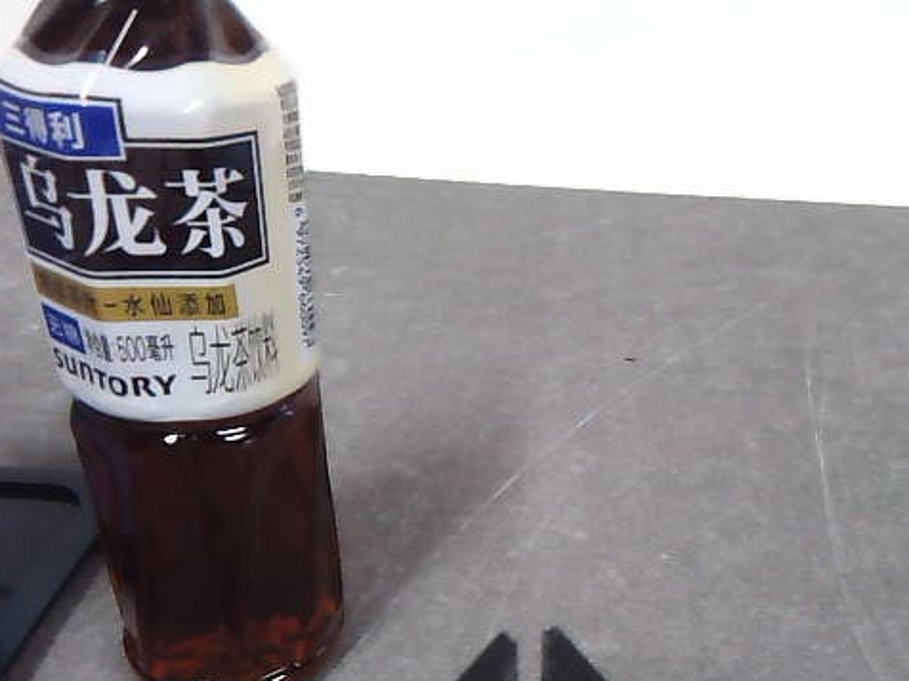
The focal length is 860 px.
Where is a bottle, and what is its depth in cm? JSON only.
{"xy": [142, 113], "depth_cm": 16.2}
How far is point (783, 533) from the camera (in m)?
0.336
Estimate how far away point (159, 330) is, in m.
0.184
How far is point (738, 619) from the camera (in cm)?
29.7
